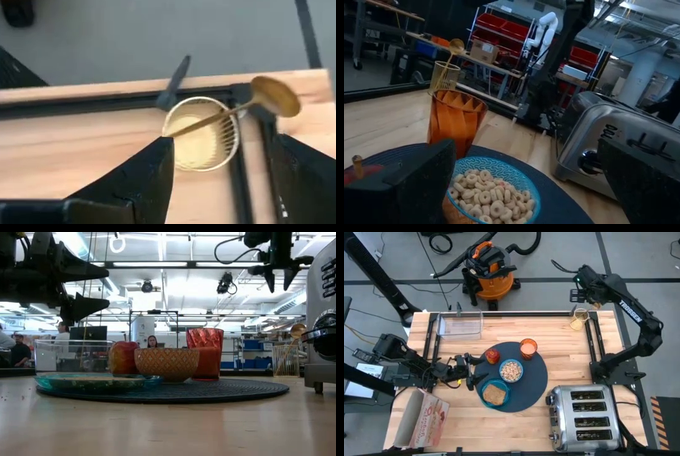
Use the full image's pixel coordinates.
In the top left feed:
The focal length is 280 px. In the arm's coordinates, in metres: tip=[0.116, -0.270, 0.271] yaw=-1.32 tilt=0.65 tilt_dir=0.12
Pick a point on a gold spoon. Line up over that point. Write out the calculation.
Gold spoon: pixel (275, 96)
Where the gripper would land: (187, 166)
Offset right in the image ~ 0.069 m
Offset up in the image ~ 0.055 m
Image right, in the arm's axes = (cos(yaw), sin(yaw)) = (cos(-1.32), sin(-1.32)) = (0.248, -0.969)
Image up, in the arm's axes = (-sin(yaw), cos(yaw)) = (0.969, 0.248)
Move = offset right * image right + offset up * image up = 0.069 * (0.248, -0.969) + 0.055 * (0.969, 0.248) = (0.070, -0.053) m
New position = tip + move = (0.116, -0.270) + (0.070, -0.053) = (0.186, -0.323) m
Length of the move = sqrt(0.070**2 + (-0.053)**2) = 0.088 m
Already lined up (within 0.02 m)? 0.088 >= 0.02, so no
